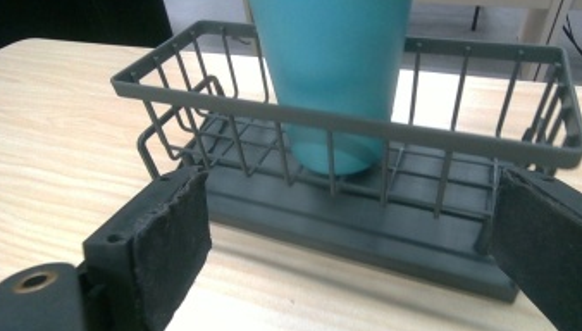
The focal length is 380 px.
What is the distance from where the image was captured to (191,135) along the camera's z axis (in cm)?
34.4

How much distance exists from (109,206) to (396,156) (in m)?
0.214

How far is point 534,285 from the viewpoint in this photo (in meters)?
0.078

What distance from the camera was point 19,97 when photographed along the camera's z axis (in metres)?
0.441

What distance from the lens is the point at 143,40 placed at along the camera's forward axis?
1.464m

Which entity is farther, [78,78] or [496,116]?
[78,78]

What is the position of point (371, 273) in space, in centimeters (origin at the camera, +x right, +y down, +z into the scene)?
(4.7, 6.3, 21.6)

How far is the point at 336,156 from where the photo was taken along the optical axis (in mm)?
201

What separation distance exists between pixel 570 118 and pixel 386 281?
0.404 ft

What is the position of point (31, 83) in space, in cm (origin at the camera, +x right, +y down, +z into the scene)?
(-30.8, -9.8, 46.3)

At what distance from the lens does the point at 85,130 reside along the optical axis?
1.219ft

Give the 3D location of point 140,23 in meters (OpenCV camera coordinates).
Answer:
(-0.558, -0.530, 1.418)

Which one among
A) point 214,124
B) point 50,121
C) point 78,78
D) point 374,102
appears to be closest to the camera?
point 374,102

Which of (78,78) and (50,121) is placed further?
(78,78)

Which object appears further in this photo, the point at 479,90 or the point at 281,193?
the point at 479,90

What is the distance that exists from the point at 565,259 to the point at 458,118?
0.272 meters

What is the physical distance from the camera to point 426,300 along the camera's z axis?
0.199 m

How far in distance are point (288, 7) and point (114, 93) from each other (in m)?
0.335

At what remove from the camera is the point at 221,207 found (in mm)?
252

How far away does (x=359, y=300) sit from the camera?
0.672 feet

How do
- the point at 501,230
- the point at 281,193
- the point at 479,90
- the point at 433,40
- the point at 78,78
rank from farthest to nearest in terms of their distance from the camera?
1. the point at 78,78
2. the point at 479,90
3. the point at 281,193
4. the point at 433,40
5. the point at 501,230

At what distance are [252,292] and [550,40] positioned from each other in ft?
5.050

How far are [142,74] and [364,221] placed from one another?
16.0 centimetres
